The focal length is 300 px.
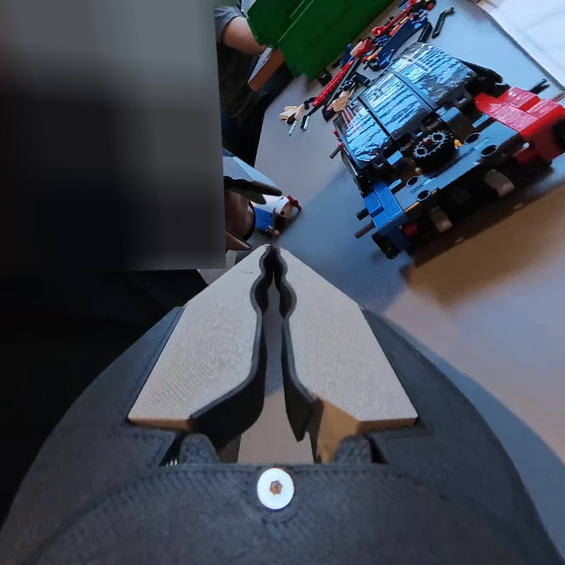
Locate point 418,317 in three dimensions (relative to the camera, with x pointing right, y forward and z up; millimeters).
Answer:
(78, 178, -20)

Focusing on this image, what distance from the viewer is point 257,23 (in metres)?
0.759

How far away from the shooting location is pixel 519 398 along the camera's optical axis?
126 millimetres

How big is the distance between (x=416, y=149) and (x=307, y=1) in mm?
792

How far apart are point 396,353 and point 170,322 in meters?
0.064

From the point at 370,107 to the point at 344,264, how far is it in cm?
11.4

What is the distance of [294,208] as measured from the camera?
37.8 centimetres

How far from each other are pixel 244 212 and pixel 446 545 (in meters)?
0.329

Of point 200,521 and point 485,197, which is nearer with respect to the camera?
point 200,521

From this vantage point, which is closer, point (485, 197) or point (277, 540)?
point (277, 540)

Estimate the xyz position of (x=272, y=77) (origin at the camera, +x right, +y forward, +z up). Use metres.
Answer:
(-0.031, 0.873, 0.596)

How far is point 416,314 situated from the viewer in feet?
0.590

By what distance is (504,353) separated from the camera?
13.8 centimetres

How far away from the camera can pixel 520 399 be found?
126mm

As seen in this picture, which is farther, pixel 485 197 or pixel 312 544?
pixel 485 197

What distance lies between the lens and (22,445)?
7.22 inches

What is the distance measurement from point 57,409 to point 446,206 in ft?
0.942

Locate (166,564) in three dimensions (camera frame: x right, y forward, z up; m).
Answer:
(-0.016, 0.042, -0.039)

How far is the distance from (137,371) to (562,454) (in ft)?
0.472

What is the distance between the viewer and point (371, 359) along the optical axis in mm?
79

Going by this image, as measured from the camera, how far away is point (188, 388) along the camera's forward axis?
0.070 metres
